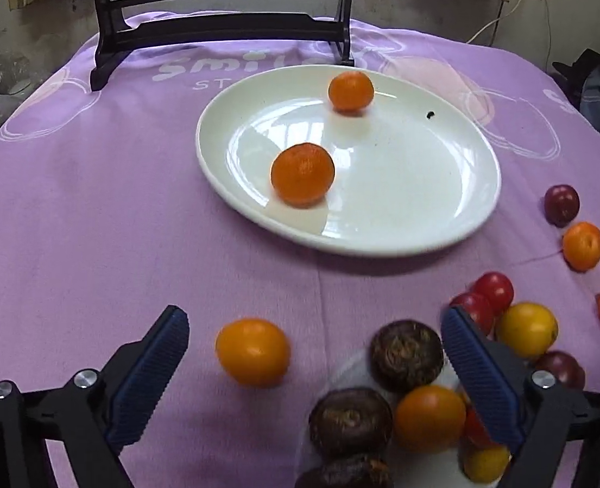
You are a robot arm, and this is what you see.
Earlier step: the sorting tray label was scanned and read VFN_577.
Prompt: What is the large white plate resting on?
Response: The plate is resting on a purple tablecloth.

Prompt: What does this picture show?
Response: A robot gripper is over a purple cloth with a white plate holding two orange fruits, and more small fruits and dark brown mushroom-like items lie nearby.

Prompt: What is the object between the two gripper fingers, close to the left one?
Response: It is a small orange fruit.

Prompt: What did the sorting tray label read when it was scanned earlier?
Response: The label read VFN_577.

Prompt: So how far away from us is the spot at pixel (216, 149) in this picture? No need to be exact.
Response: Approx. 251 millimeters.

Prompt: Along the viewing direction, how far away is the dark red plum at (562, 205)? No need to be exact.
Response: Approx. 235 millimeters.

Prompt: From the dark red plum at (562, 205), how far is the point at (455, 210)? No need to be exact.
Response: Approx. 118 millimeters.

